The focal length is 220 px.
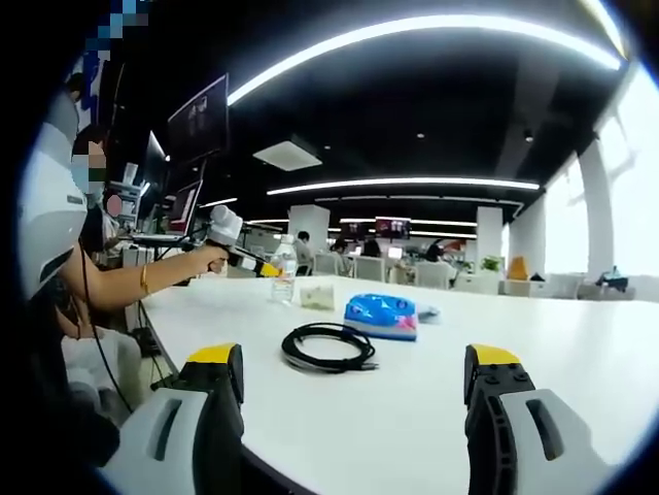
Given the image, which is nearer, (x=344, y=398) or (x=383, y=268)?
(x=344, y=398)

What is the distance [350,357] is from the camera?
275mm

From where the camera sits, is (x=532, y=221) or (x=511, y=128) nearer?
(x=511, y=128)

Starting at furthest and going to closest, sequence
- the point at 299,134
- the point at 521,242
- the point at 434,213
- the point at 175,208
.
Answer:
the point at 434,213 > the point at 521,242 > the point at 299,134 > the point at 175,208

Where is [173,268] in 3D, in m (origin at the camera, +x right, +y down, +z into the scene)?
(-0.321, 0.035, 0.312)

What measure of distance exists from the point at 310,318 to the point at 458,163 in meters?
4.000

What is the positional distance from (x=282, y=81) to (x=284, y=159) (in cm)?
194.7

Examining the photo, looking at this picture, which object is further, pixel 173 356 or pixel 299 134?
pixel 299 134

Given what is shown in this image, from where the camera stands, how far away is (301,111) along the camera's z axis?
261.5 centimetres

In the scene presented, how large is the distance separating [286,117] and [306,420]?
344.0cm

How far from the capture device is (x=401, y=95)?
2107mm

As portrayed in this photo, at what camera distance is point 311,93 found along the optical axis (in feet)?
7.287

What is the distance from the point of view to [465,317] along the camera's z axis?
528 mm

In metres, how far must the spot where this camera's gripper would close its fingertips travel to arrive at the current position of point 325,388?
0.115

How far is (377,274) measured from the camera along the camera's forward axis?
3.003 meters

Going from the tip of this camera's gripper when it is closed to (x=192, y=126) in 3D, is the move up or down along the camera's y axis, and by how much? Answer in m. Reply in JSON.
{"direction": "up", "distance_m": 0.663}

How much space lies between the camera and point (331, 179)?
15.737ft

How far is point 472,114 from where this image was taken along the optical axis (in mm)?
2094

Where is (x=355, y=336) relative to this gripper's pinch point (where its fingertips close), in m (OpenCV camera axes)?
(0.006, 0.098, 0.237)

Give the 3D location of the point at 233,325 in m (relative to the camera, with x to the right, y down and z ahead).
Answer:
(-0.197, 0.132, 0.329)

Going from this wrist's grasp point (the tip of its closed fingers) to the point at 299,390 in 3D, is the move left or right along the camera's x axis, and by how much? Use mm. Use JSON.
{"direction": "left", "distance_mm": 59}

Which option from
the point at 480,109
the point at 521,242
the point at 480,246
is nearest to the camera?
the point at 480,109

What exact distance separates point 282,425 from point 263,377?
0.254ft

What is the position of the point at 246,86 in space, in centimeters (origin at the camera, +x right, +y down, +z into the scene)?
(-113.5, -186.1, 177.7)

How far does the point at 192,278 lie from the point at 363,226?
4167mm

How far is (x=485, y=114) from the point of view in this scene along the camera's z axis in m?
1.999

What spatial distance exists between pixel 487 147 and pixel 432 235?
103.18 inches
